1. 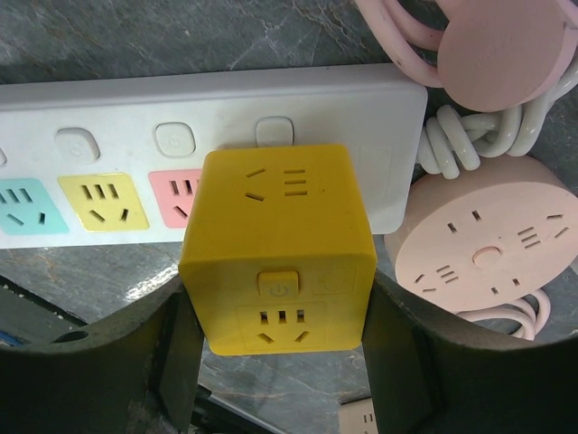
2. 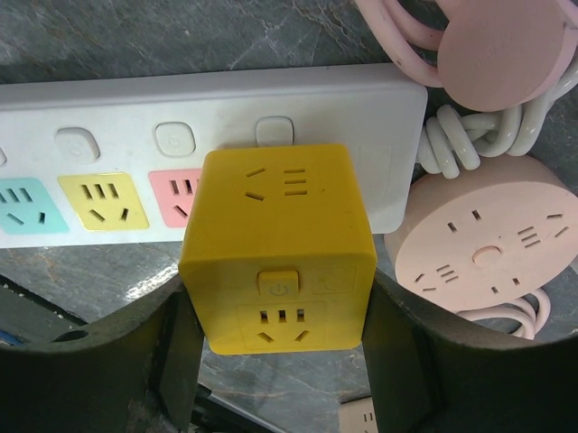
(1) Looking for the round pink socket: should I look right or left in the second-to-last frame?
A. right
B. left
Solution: A
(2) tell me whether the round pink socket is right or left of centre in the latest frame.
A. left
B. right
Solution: B
